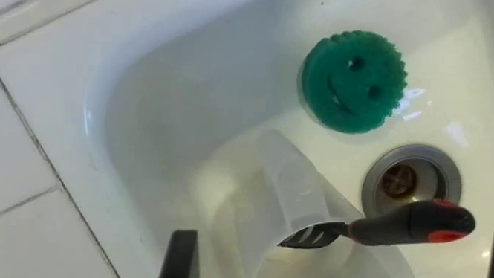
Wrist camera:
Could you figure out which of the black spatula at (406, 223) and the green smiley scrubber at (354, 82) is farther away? The green smiley scrubber is the farther one.
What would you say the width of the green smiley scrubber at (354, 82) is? The green smiley scrubber at (354, 82): about 10.3 centimeters.
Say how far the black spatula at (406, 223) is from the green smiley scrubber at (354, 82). Around 25.6 centimeters, point to point.
